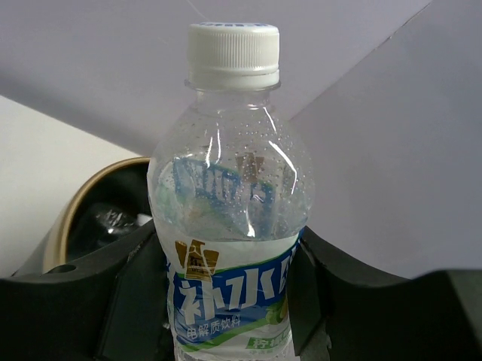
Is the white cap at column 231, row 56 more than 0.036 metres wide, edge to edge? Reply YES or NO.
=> NO
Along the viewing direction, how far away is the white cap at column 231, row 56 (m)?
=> roughly 0.084 metres
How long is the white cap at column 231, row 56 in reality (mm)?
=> roughly 28 millimetres
